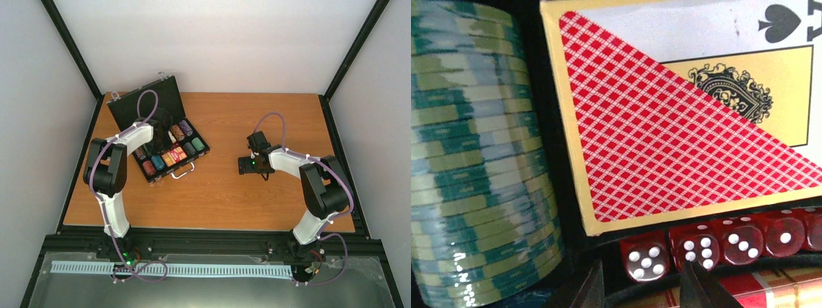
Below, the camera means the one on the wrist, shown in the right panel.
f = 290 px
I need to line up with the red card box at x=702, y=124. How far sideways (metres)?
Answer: For the red card box at x=702, y=124: 0.017 m right.
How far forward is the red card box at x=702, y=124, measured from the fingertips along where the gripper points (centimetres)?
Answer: Around 0.8 cm to go.
